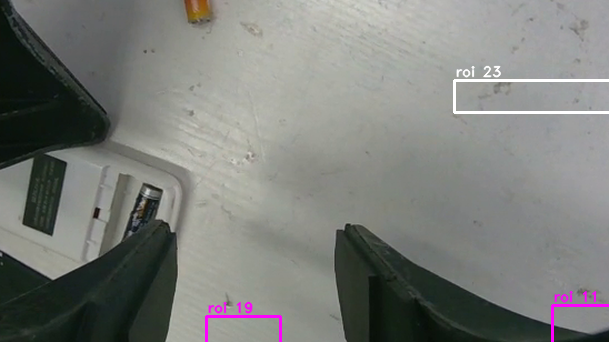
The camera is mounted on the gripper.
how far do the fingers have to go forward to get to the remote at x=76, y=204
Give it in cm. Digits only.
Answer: 4.6
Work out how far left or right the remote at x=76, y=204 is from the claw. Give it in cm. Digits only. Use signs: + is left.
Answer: 8.2
